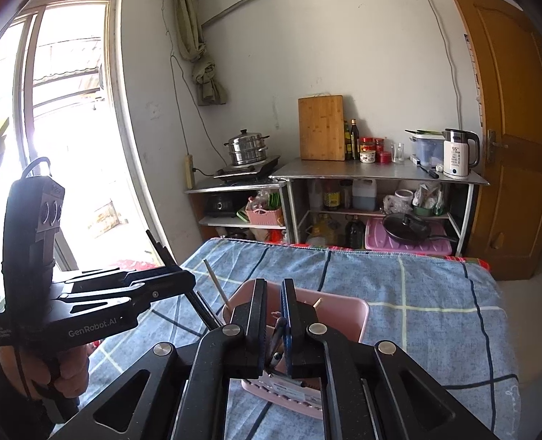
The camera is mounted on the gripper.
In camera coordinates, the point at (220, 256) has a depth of 58.2cm.
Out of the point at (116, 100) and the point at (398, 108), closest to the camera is the point at (116, 100).
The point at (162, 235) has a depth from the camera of 137.5cm.
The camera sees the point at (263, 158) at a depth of 140.3cm.
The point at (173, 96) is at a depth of 125.6cm.
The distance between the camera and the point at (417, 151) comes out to 110.0cm.
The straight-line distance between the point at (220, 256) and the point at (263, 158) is 96.4cm.
